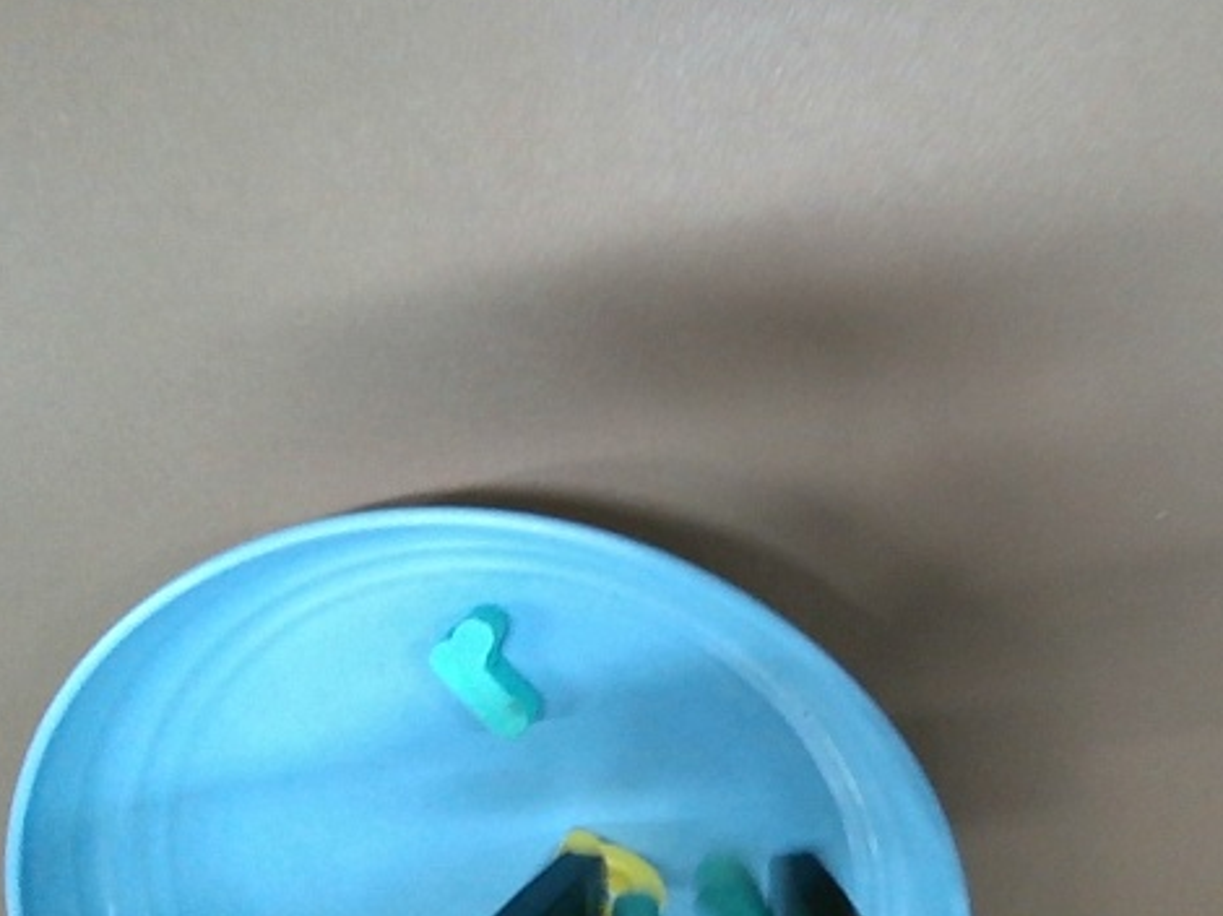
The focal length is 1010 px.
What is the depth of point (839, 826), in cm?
21.1
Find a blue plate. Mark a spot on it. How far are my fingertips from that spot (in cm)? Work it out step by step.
Where the fingertips would meet: at (686, 895), depth ≈ 16.4 cm
Blue plate: at (258, 794), depth ≈ 21.7 cm
Forward = object depth - fingertip depth = 21.7 - 16.4 = 5.3 cm
Right of the fingertips ≈ -9.6 cm
Down from the fingertips ≈ -0.1 cm
Straight-line distance = √(forward² + right² + down²) = √(5.3² + (-9.6)² + (-0.1)²) = 11.0 cm
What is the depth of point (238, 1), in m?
0.177
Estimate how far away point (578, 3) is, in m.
0.176
